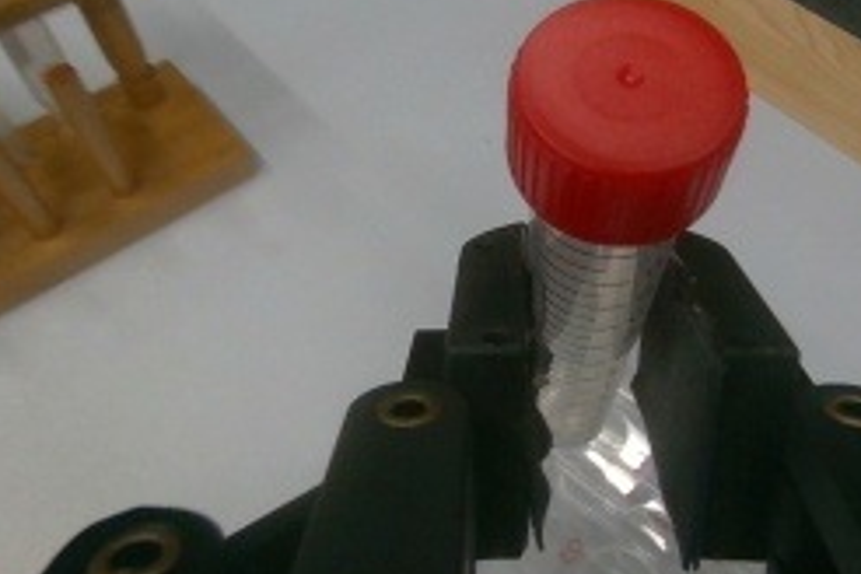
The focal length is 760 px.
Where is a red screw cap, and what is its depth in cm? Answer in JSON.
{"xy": [624, 75], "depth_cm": 5.3}
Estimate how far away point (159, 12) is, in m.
0.359
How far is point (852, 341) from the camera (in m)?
0.268
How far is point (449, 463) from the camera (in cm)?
6.3
